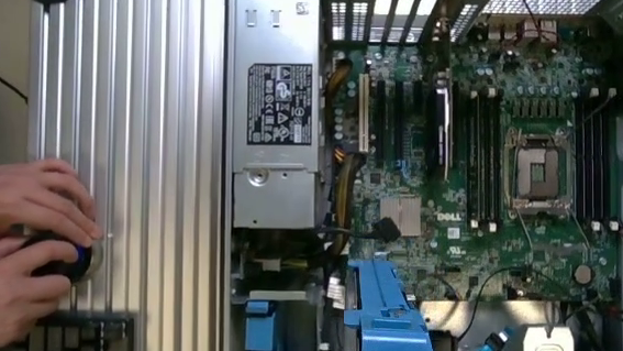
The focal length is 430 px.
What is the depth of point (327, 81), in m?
0.424
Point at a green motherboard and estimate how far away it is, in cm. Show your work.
Location: (515, 198)
Endpoints: (469, 42), (485, 297)
Size in pixels = √((485 − 469)² + (297 − 42)²) = 256 px
Real size ≈ 28.8 cm
Depth = focal length × real size ÷ size in pixels = 430 × 28.8 ÷ 256 = 48.4 cm
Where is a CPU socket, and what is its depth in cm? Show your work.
Location: (537, 160)
Endpoints: (538, 134), (538, 212)
Size in pixels = 212 − 134 = 78 px
Real size ≈ 8.9 cm
Depth = focal length × real size ÷ size in pixels = 430 × 8.9 ÷ 78 = 49.1 cm
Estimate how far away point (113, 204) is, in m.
0.508
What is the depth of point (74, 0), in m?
0.511
